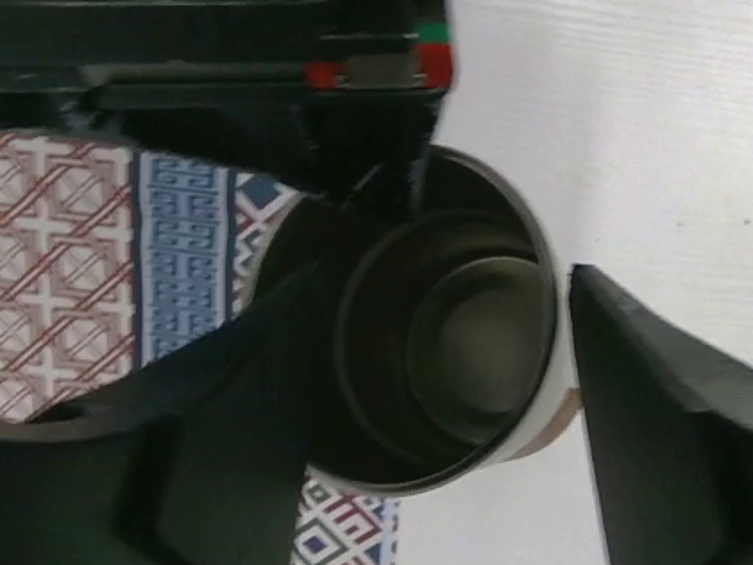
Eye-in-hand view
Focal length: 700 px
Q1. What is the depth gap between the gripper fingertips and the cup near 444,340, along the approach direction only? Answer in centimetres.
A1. 1.7cm.

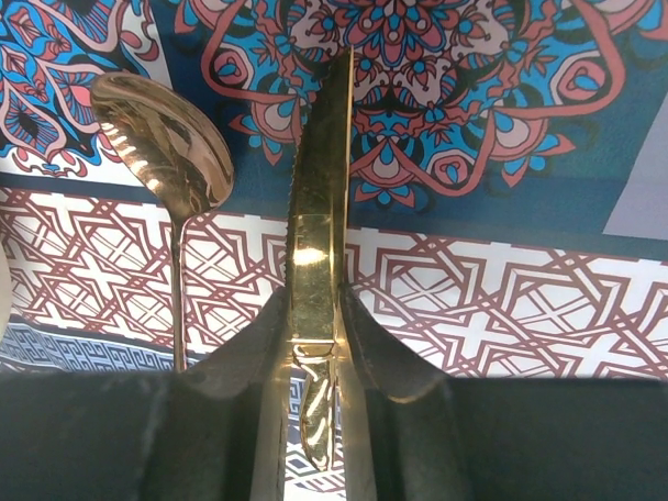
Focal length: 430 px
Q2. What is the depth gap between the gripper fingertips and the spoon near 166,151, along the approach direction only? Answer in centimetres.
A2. 0.6cm.

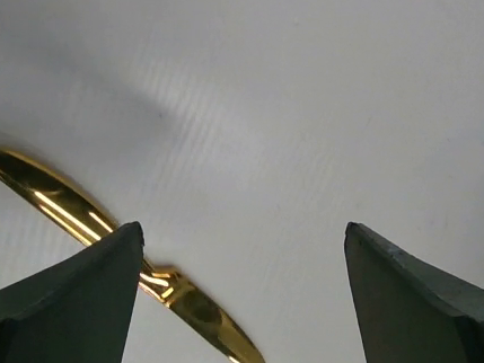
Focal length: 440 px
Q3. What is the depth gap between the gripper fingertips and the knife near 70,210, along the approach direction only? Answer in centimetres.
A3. 3.0cm.

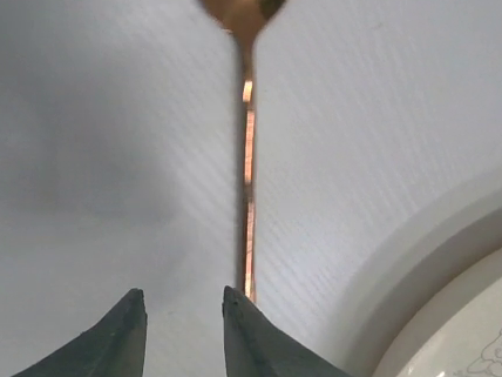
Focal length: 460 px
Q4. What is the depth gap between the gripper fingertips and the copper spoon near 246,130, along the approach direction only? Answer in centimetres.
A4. 5.5cm.

